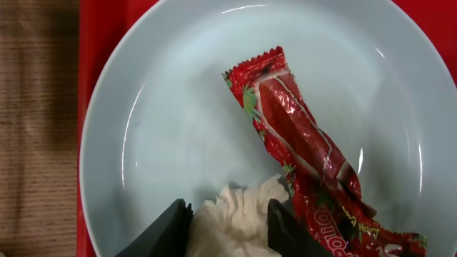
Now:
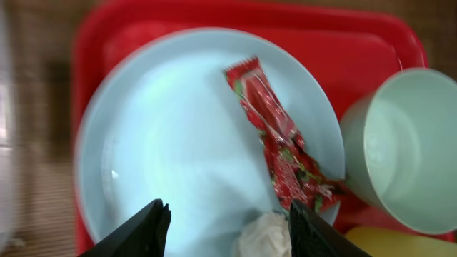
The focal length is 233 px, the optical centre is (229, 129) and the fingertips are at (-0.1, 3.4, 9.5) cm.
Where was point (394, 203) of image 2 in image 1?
out of view
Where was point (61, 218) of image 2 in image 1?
[61, 227]
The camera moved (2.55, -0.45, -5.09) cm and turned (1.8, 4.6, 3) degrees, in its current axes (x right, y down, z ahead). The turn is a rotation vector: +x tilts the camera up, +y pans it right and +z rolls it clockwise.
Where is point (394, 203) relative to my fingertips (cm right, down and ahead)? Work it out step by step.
In image 1: out of view, so can't triangulate
Depth ≈ 18.8 cm
Right of the camera ≈ 13.6 cm
Down from the camera ≈ 6.1 cm
From the fingertips = (right, down, depth) − fingertips = (13.6, 6.1, 18.8) − (-0.1, 3.4, 9.5) = (13.7, 2.7, 9.3) cm
Between the fingers? no
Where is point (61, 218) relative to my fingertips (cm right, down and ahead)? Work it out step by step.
In image 1: (61, 227)
Lens distortion: small
Corrected for the turn = (61, 227) rotated by (-1.8, -4.6, -3) degrees = (34, 252)
Disparity in y = 252 − 218 = 34 px
Pixels from centre = 252 − 129 = 123 px
Depth = (focal length × move down − pixels from centre × move ahead) / disparity = (233 × (-0.45) − 123 × (-5.09)) / 34 = (-104.85 − (-626.07)) / 34 = 521.22 / 34 = 15.3 cm
Right of the camera ≈ -11.2 cm
Down from the camera ≈ 5.9 cm
From the fingertips = (right, down, depth) − fingertips = (-11.2, 5.9, 15.3) − (-0.1, 3.4, 9.5) = (-11.1, 2.5, 5.8) cm
Between the fingers? no
